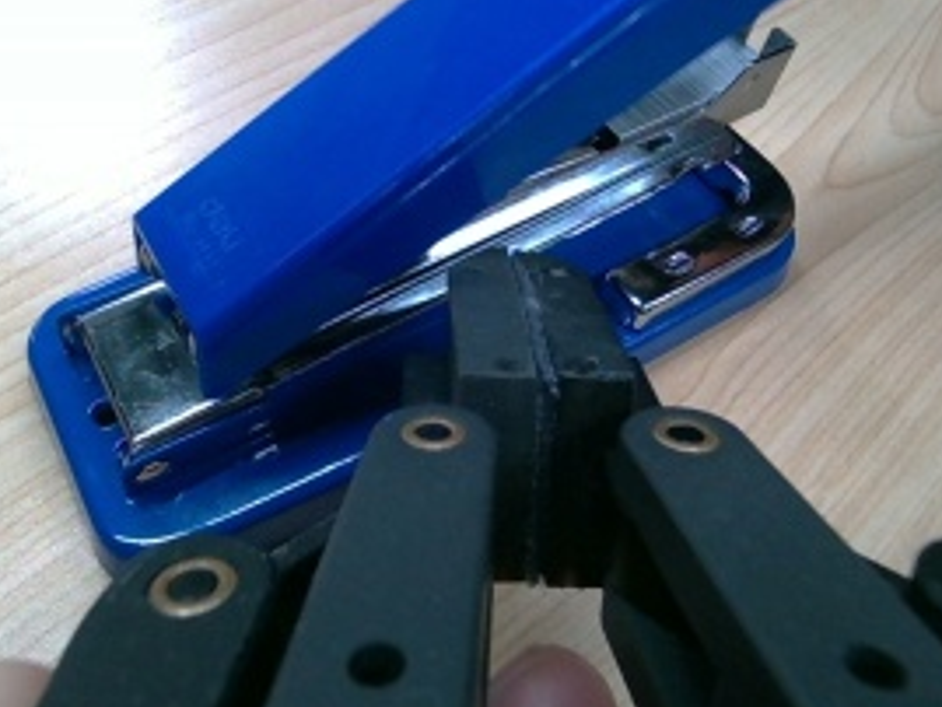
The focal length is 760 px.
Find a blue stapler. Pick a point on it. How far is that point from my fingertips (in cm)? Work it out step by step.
Where the fingertips would meet: pixel (502, 318), depth ≈ 11.2 cm
Blue stapler: pixel (509, 124), depth ≈ 9.4 cm
Forward = object depth - fingertip depth = 9.4 - 11.2 = -1.8 cm
Right of the fingertips ≈ -0.1 cm
Down from the fingertips ≈ -2.4 cm
Total distance = √(forward² + right² + down²) = √((-1.8)² + (-0.1)² + (-2.4)²) = 3.0 cm
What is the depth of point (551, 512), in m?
0.074
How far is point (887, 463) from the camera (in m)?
0.128
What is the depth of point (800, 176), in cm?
16.8
